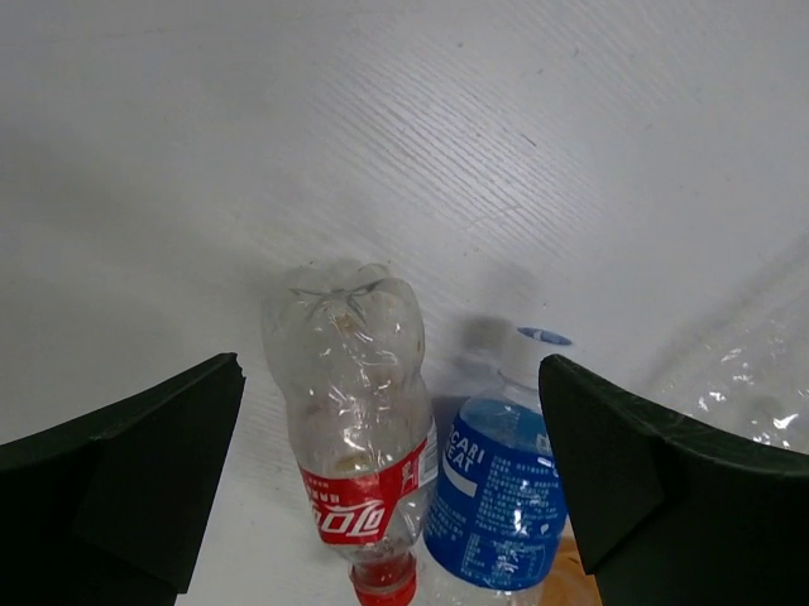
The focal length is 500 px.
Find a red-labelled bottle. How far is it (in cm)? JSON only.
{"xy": [354, 429], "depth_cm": 18.4}
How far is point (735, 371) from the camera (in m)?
0.314
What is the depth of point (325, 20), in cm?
18.9
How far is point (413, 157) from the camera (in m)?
0.214
